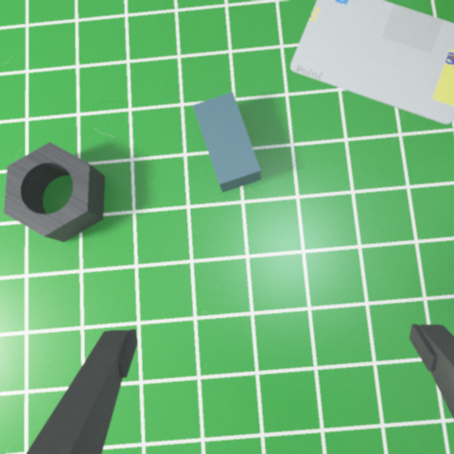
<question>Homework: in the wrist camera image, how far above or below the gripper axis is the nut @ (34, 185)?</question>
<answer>1.2 cm up</answer>
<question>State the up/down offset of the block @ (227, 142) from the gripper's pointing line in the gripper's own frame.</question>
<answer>3.3 cm up</answer>
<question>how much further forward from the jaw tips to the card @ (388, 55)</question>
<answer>about 13.8 cm</answer>
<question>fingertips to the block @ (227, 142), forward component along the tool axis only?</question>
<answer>about 10.3 cm</answer>
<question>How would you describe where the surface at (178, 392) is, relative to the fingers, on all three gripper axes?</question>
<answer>3.8 cm to the left / 7.3 cm down / 5.6 cm forward</answer>
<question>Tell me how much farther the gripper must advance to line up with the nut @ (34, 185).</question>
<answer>about 10.3 cm</answer>
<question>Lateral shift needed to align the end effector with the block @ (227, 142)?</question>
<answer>1.4 cm to the left</answer>
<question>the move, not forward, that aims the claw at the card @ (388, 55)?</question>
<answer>6.8 cm to the right / 7.0 cm up</answer>
